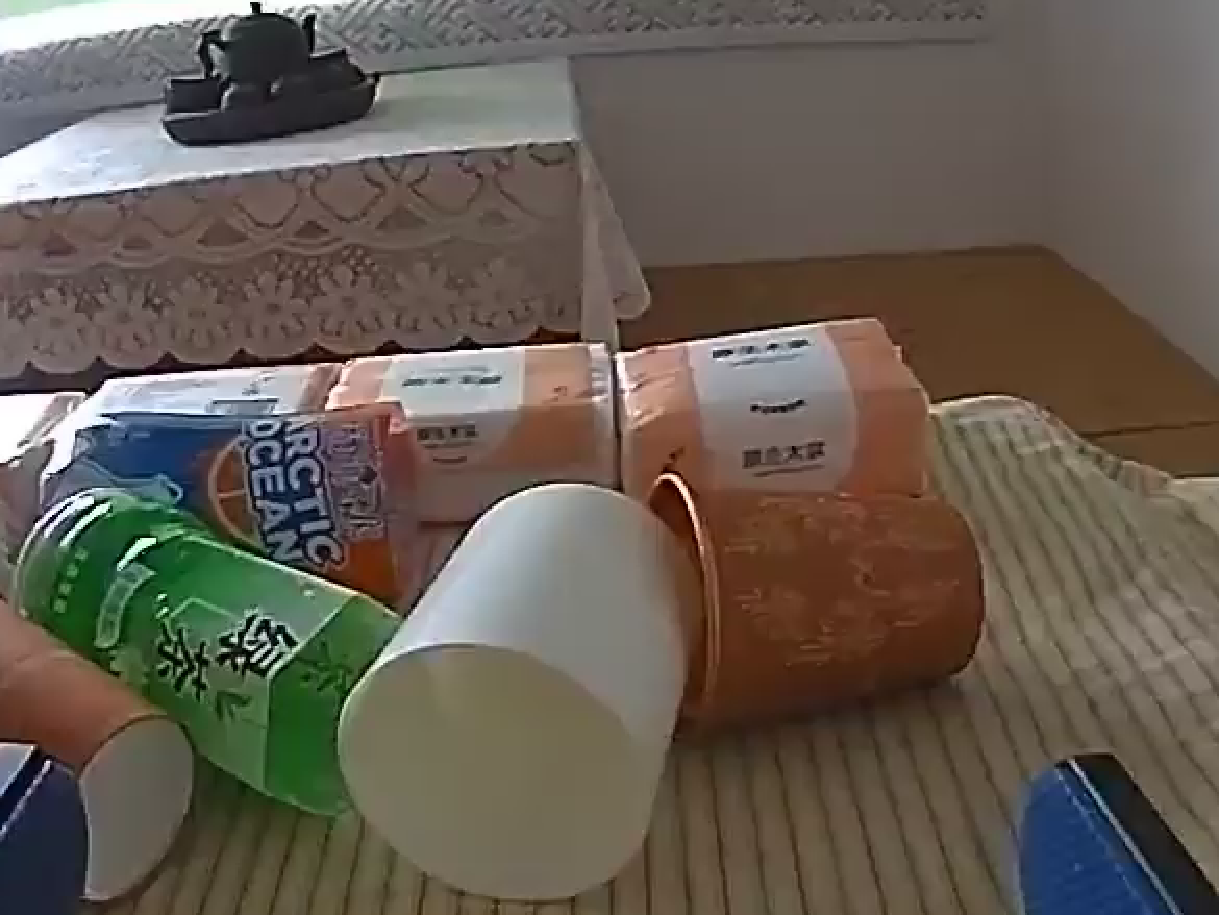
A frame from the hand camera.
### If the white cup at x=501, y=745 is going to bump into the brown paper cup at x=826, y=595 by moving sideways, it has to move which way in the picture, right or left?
right

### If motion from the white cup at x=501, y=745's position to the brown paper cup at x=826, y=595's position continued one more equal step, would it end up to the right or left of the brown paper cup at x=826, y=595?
right

